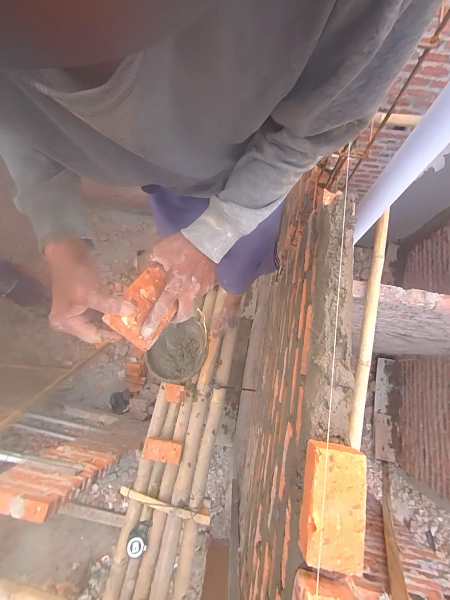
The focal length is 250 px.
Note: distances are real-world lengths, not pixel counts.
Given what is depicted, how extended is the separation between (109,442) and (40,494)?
82.1cm

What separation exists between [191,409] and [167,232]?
0.848 m

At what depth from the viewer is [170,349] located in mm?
1119

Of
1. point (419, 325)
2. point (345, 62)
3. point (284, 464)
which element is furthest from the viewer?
point (419, 325)

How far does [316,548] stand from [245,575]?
3.054 feet

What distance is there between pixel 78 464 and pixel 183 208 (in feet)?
6.391

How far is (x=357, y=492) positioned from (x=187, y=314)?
0.372 m

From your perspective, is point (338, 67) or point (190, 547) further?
point (190, 547)

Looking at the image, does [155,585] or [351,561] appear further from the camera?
[155,585]

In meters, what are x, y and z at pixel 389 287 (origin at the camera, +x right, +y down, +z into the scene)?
(1.019, -0.077, 1.541)

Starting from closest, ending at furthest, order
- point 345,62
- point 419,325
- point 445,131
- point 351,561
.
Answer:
point 345,62
point 351,561
point 445,131
point 419,325

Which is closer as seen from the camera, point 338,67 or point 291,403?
point 338,67

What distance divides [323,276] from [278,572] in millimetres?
569

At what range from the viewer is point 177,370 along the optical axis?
107.5 centimetres

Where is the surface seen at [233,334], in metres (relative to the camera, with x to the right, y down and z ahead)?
(0.047, 0.182, 1.310)

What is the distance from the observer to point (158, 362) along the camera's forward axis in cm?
109.9

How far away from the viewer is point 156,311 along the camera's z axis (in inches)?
14.06

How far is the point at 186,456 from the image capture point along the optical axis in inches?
45.03

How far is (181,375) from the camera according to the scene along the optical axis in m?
1.060

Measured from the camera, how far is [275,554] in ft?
1.613

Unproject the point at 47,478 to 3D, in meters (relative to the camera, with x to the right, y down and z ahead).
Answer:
(-1.066, 1.073, 1.494)

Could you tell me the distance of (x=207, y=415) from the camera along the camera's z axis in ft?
3.912

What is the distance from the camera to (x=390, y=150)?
2.139 feet
